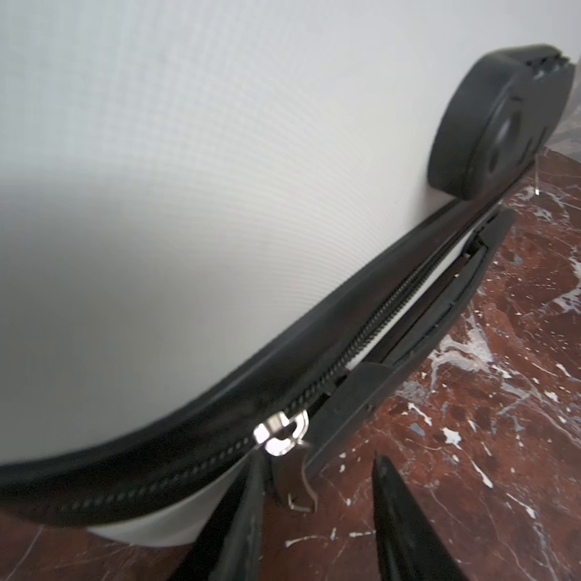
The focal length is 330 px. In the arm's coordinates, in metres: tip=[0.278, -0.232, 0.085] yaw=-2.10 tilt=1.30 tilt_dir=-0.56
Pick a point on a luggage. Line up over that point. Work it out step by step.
Luggage: at (106, 175)
Where the gripper would land: (295, 549)
Offset right in the picture ≈ -0.035 m
Offset up in the picture ≈ 0.004 m
Picture right, in the arm's axes = (cos(yaw), sin(yaw)) = (cos(-2.10), sin(-2.10)) = (-0.505, -0.863)
Picture up, in the arm's axes = (-sin(yaw), cos(yaw)) = (0.863, -0.505)
Move = offset right · picture right + offset up · picture up = -0.035 · (-0.505, -0.863) + 0.004 · (0.863, -0.505) = (0.021, 0.028) m
Goal = tip + move = (0.278, -0.232) + (0.021, 0.028) = (0.299, -0.204) m
Distance to move = √(0.021² + 0.028²) = 0.035 m
Lined up before moving (within 0.02 m)? 0.035 ≥ 0.02, so no
